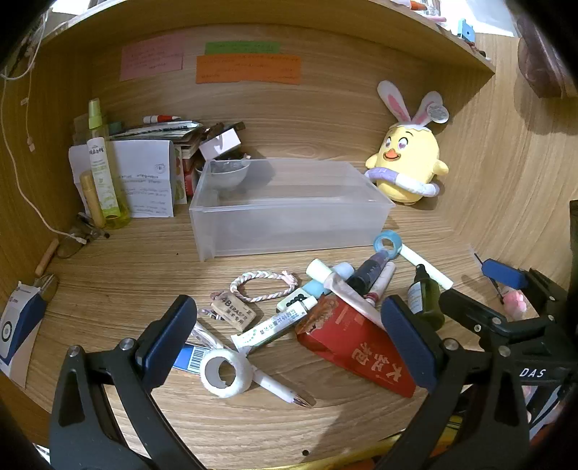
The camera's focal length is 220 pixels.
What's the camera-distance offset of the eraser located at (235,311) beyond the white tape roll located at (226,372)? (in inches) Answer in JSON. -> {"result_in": 1.5}
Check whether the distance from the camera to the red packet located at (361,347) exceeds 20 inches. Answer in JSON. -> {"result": false}
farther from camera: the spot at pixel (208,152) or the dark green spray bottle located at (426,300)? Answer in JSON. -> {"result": "spot at pixel (208,152)"}
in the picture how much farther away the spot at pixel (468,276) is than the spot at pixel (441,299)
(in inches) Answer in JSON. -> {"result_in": 5.8}
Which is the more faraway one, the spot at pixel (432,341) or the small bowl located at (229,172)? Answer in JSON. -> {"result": "small bowl located at (229,172)"}
